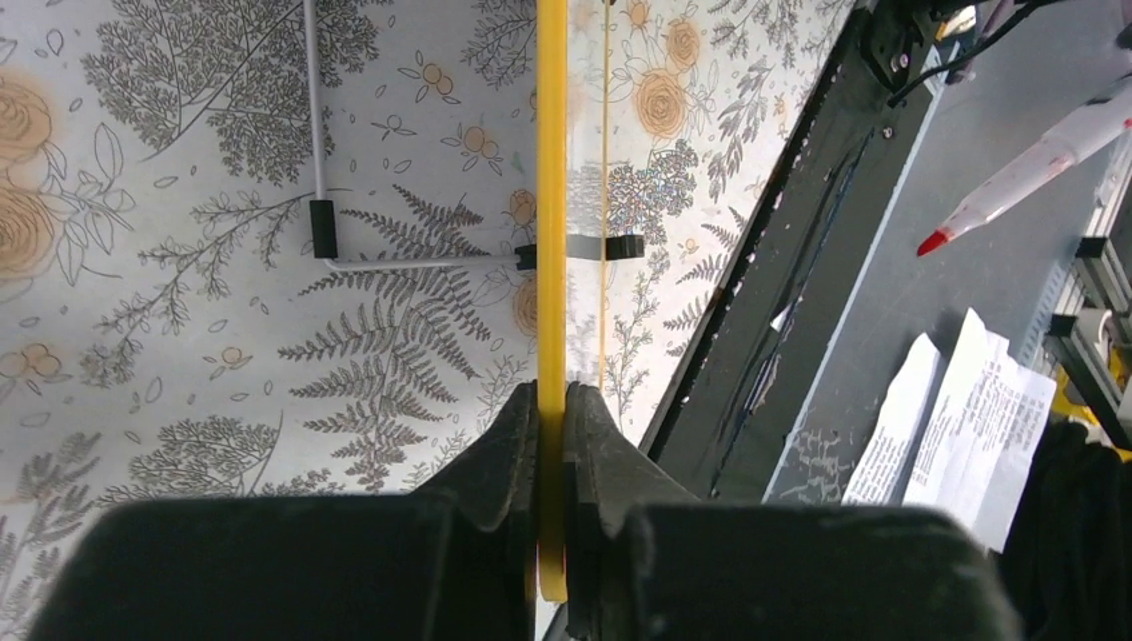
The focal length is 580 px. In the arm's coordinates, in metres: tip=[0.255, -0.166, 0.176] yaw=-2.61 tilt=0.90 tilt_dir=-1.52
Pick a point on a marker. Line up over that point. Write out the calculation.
Marker: at (1097, 120)
Spot straight below the gripper: (399, 332)
Gap right in the picture ~ 0.090 m
Gap up in the picture ~ 0.066 m
Picture right, in the arm's axes = (cos(yaw), sin(yaw)) = (cos(-2.61), sin(-2.61)) = (-0.862, -0.507)
Picture up, in the arm's axes = (-sin(yaw), cos(yaw)) = (0.507, -0.862)
Move = gap right * picture right + gap up * picture up = 0.090 * (-0.862, -0.507) + 0.066 * (0.507, -0.862) = (-0.044, -0.103) m
New position = tip + move = (0.255, -0.166) + (-0.044, -0.103) = (0.211, -0.269) m
Length of the move = sqrt((-0.044)**2 + (-0.103)**2) = 0.112 m
Lined up already (within 0.02 m)? 0.112 >= 0.02, so no
